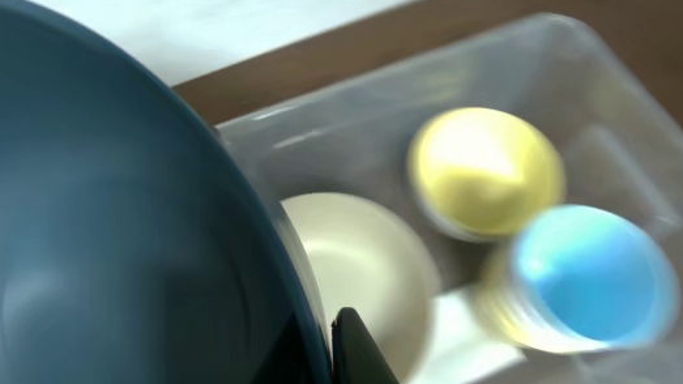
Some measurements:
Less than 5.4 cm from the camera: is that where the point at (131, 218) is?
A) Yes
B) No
B) No
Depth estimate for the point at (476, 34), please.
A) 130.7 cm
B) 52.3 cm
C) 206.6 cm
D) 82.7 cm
B) 52.3 cm
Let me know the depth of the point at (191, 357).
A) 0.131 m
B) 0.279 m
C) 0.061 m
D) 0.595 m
A) 0.131 m
